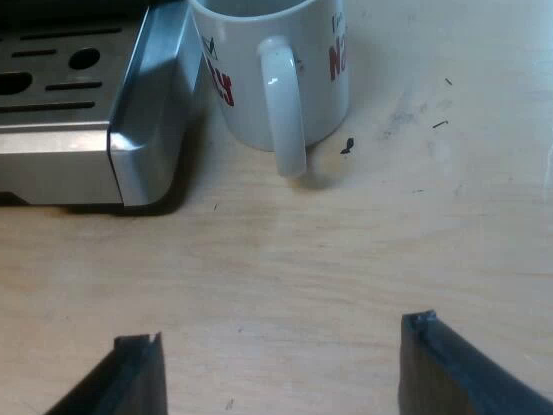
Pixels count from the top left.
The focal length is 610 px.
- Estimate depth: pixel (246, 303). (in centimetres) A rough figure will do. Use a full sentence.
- From the viewpoint of this photo, pixel (246, 303) is 31 cm away.
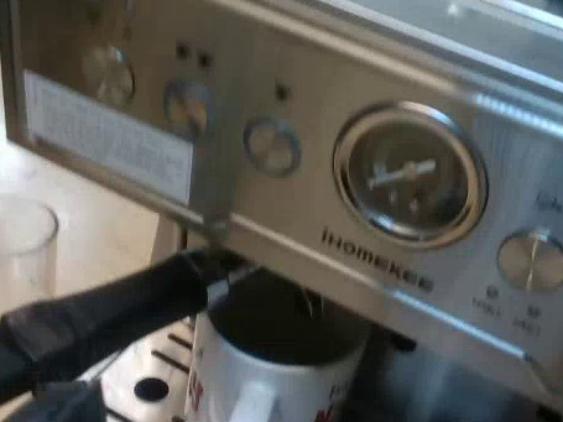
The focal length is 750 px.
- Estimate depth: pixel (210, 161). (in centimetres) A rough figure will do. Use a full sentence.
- From the viewpoint of this photo, pixel (210, 161) is 25 cm away.
